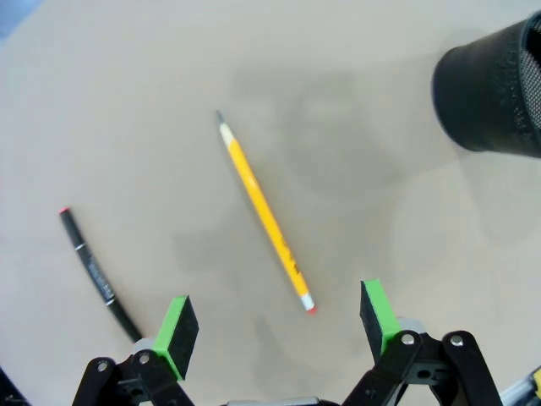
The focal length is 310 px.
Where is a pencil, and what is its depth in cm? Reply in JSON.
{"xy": [266, 215], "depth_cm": 20.7}
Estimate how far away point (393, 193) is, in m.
0.205
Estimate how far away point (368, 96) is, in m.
0.191
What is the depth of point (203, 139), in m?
0.203
